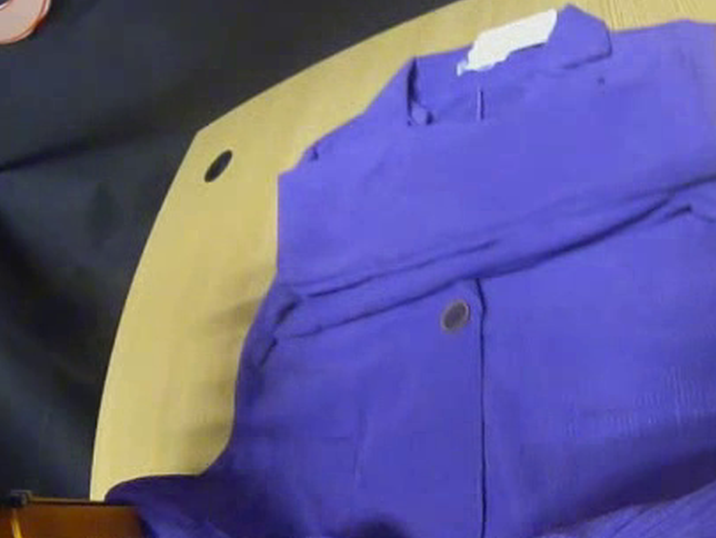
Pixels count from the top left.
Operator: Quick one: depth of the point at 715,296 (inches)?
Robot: 9.2 in
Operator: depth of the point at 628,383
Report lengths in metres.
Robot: 0.240 m
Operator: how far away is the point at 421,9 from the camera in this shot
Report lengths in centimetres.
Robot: 63.0 cm
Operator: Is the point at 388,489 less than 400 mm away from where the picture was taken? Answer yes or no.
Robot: yes
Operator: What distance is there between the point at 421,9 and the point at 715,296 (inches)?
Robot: 21.9 in
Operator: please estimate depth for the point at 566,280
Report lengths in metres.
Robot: 0.296 m
